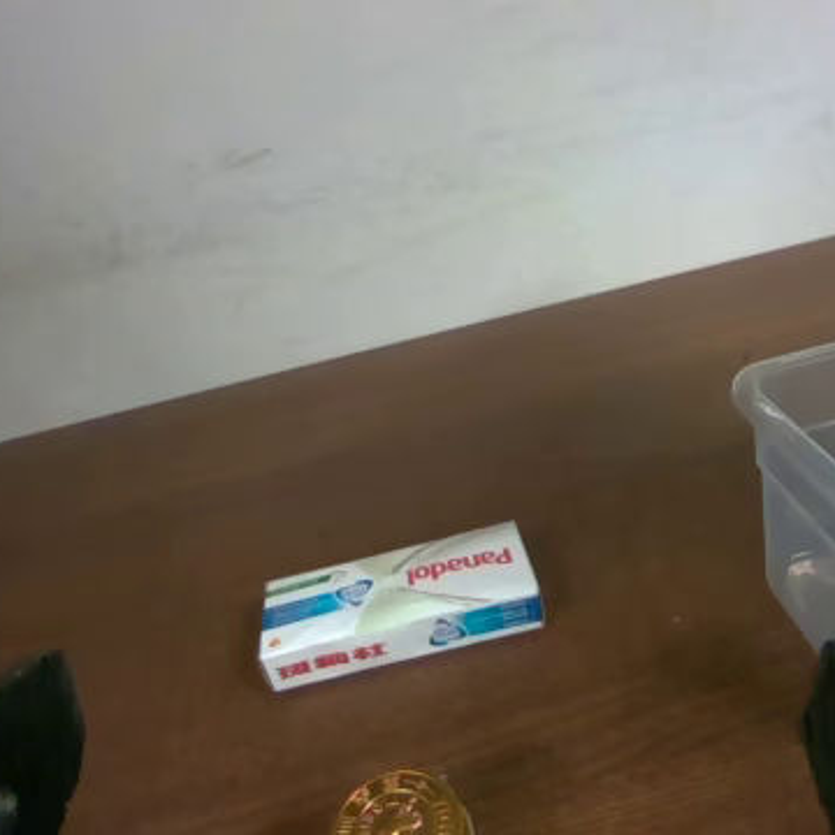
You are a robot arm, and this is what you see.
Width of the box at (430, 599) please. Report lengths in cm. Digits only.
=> 4.7
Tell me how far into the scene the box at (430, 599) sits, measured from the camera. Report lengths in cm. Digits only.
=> 32.6
